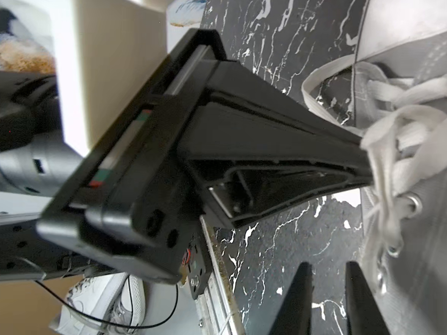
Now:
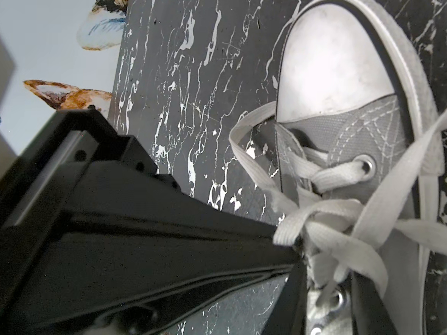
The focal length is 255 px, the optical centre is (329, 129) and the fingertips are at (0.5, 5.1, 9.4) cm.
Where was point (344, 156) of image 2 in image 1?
[431, 75]
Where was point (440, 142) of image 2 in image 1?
out of view
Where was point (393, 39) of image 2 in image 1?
out of view
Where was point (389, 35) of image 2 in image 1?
out of view
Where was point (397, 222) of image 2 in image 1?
out of view
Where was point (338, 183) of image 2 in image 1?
[424, 98]
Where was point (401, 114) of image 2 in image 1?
out of view
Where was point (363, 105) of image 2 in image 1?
out of view
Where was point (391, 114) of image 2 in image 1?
out of view
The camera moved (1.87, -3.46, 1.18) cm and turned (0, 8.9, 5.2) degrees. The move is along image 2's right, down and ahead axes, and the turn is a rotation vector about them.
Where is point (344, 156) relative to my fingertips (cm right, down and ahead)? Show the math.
In image 1: (431, 75)
Lens distortion: small
Without the rotation = (431, 75) rotated by (0, -8.9, -5.2) degrees = (382, 71)
Shift in y = 71 - 156 = -85 px
Pixels from centre = 71 - 129 = -58 px
Depth = (focal length · move down - pixels from centre · move ahead) / shift = (255 · (-3.46) - (-58) · 1.18) / (-85) = (-882.3 - (-68.44)) / (-85) = -813.86 / (-85) = 9.6 cm
Right of the camera = (x - centre x) · depth / focal length = (344 - 329) · 9.6 / 255 = 0.6 cm
Down from the camera = (y - centre y) · depth / focal length = (156 - 129) · 9.6 / 255 = 1.0 cm
From the fingertips = (right, down, depth) - fingertips = (0.6, 1.0, 9.6) - (0.5, 5.1, 9.4) = (0.1, -4.1, 0.2) cm
Between the fingers? no
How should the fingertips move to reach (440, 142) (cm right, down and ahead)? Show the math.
In image 1: out of view, so can't triangulate
Estimated depth ≈ 10.9 cm
Right of the camera = (x - centre x) · depth / focal length = (440 - 329) · 10.9 / 255 = 4.7 cm
Down from the camera = (y - centre y) · depth / focal length = (142 - 129) · 10.9 / 255 = 0.6 cm
From the fingertips = (right, down, depth) - fingertips = (4.7, 0.6, 10.9) - (0.5, 5.1, 9.4) = (4.2, -4.5, 1.5) cm
Between the fingers? no
